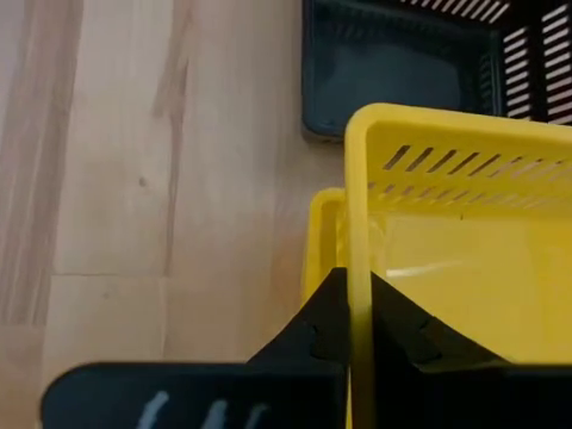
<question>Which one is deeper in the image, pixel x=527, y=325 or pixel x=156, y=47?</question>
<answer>pixel x=156, y=47</answer>
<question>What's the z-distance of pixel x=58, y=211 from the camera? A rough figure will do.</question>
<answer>169 millimetres</answer>
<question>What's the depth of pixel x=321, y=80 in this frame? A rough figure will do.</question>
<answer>201 millimetres</answer>
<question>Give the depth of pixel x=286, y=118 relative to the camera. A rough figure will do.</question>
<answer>198 millimetres</answer>
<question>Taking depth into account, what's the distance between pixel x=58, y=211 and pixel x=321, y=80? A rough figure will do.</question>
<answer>138 millimetres</answer>
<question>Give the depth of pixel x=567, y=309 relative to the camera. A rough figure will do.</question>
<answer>156 millimetres</answer>
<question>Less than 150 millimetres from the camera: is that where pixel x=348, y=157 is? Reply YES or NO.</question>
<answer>YES</answer>
